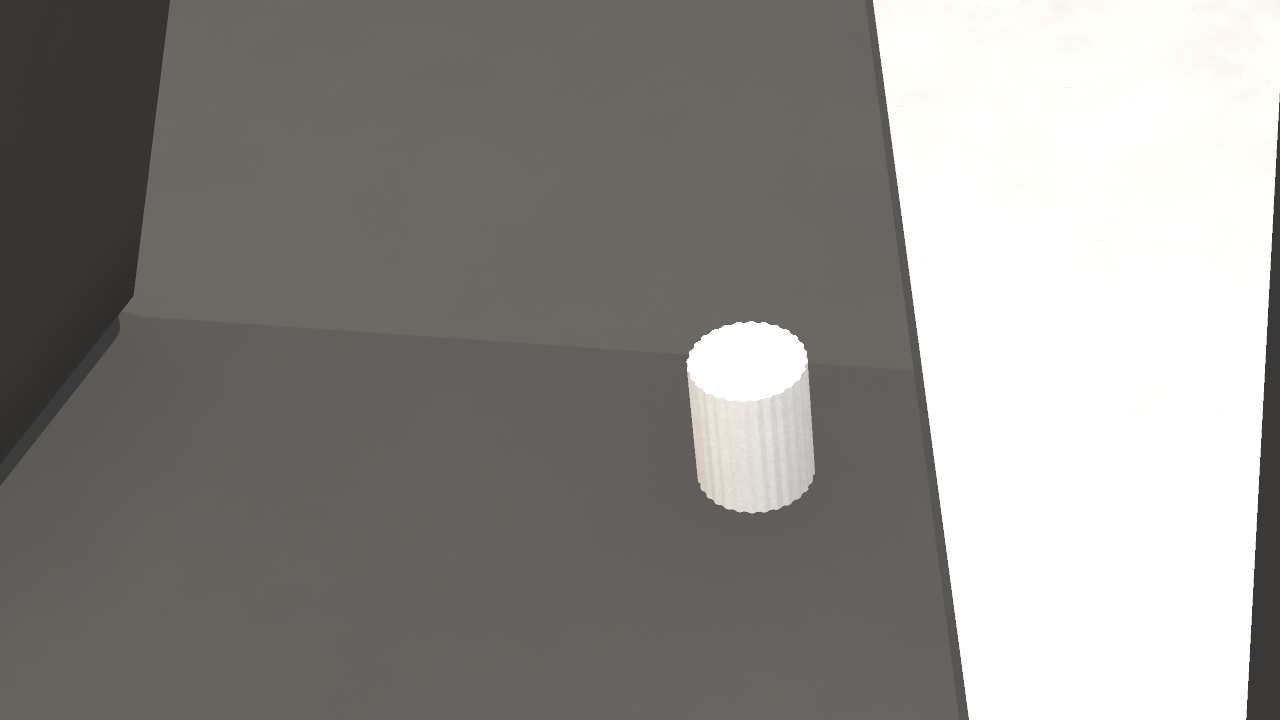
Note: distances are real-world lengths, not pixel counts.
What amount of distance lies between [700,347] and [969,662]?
1.193 metres

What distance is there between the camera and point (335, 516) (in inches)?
27.00

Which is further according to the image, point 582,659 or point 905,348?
point 905,348

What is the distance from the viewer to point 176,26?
824mm

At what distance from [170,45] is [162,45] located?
143 millimetres

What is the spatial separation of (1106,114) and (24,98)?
5.393ft

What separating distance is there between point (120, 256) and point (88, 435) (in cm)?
3.9

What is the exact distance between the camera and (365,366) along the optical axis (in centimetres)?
72.1

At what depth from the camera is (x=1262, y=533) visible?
134.7 cm

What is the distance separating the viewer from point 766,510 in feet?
2.217

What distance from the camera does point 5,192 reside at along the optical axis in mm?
626

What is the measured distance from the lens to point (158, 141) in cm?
78.8

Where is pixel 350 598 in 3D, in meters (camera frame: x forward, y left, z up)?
(0.667, 0.058, -0.048)

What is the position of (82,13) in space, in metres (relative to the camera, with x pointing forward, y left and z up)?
(0.623, 0.104, 0.065)

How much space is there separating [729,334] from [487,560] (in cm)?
6.7

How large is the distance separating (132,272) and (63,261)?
4.9 cm

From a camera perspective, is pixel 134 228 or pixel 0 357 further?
pixel 134 228

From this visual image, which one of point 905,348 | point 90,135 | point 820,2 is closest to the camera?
point 90,135

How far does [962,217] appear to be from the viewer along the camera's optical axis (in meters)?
2.130

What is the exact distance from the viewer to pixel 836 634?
0.649 m

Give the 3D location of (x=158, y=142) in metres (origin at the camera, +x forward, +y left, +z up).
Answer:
(0.788, 0.114, 0.052)

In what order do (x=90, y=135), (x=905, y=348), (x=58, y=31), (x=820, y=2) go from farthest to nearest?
(x=820, y=2) > (x=905, y=348) > (x=90, y=135) > (x=58, y=31)
